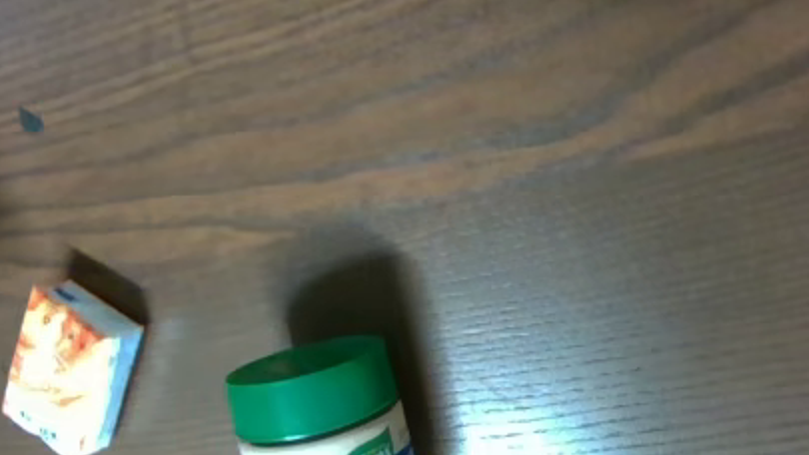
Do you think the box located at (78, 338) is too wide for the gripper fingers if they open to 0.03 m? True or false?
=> True.
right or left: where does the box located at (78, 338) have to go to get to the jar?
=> Right.
